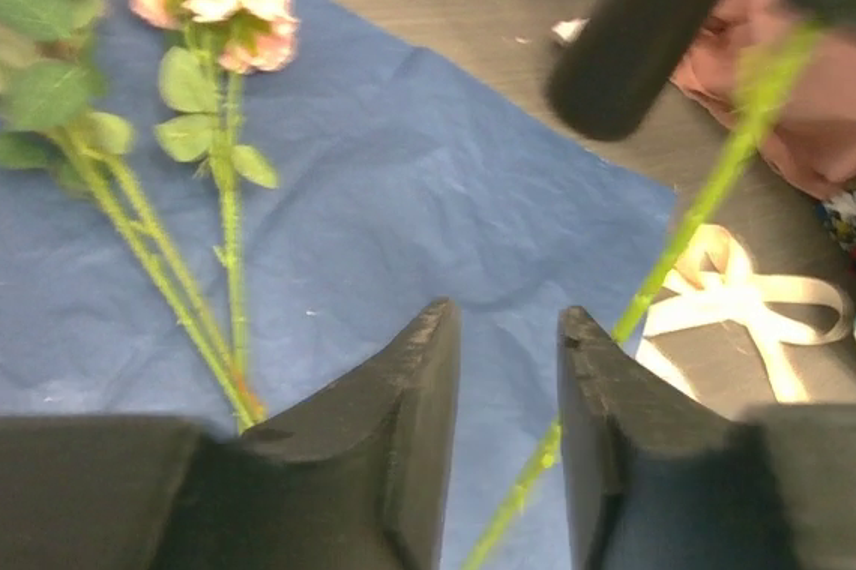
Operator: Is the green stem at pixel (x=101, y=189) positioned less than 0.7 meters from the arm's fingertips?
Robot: yes
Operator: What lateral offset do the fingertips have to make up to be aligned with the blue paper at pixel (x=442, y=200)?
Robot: To be in line with the blue paper at pixel (x=442, y=200), the fingertips should slide 0.051 meters left.
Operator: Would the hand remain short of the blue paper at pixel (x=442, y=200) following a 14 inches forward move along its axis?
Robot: no
